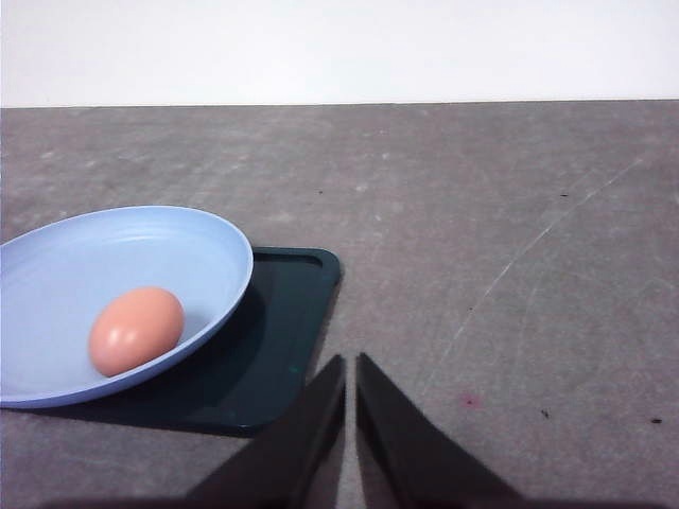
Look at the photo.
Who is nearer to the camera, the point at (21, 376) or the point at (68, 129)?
The point at (21, 376)
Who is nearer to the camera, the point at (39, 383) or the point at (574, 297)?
The point at (39, 383)
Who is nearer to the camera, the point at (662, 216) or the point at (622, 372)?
The point at (622, 372)
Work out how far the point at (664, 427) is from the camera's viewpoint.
9.3 inches
